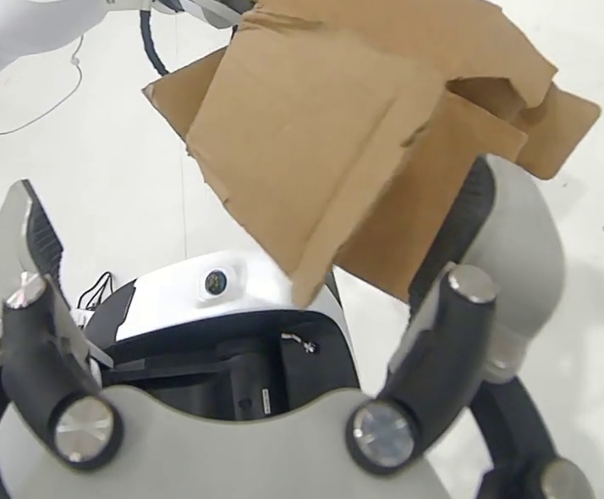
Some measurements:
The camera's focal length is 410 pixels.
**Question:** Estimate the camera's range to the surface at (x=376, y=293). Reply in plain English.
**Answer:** The camera is separated from the surface at (x=376, y=293) by 38.5 cm.

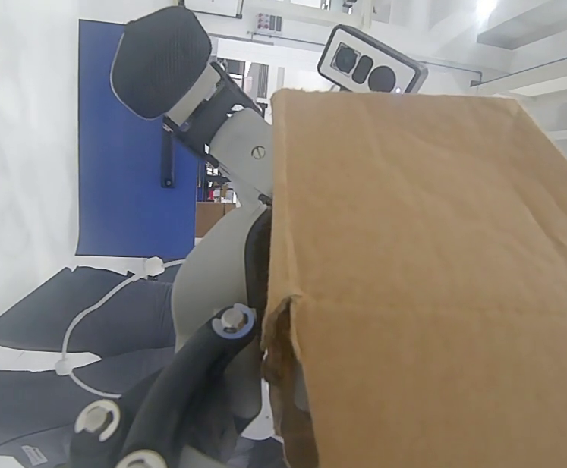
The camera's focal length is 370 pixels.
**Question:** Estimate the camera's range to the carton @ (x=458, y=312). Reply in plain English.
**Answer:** The camera is separated from the carton @ (x=458, y=312) by 7.3 cm.

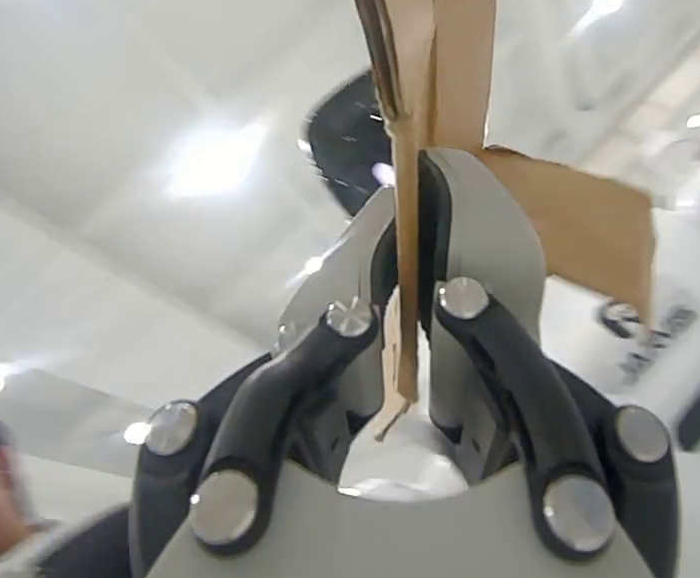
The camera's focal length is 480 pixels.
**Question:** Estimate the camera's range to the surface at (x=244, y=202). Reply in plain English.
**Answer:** The camera is separated from the surface at (x=244, y=202) by 514.7 cm.

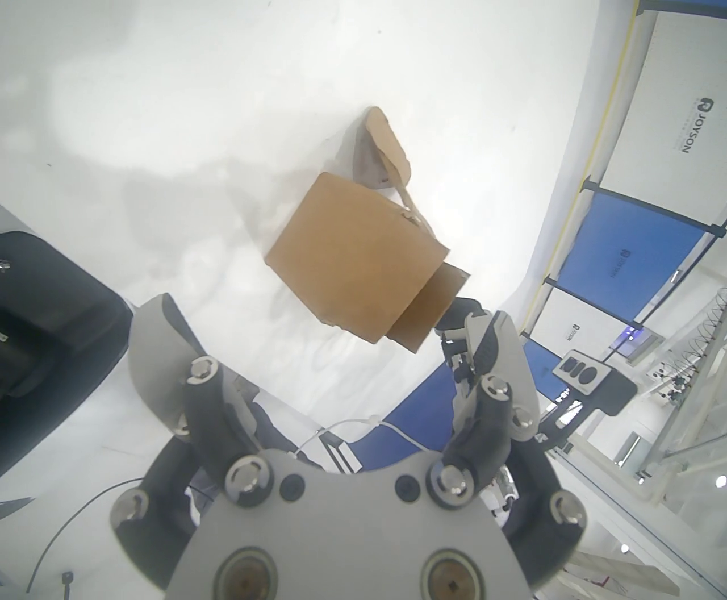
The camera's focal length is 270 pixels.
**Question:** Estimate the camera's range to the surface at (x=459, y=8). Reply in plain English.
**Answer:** The camera is separated from the surface at (x=459, y=8) by 19.2 cm.

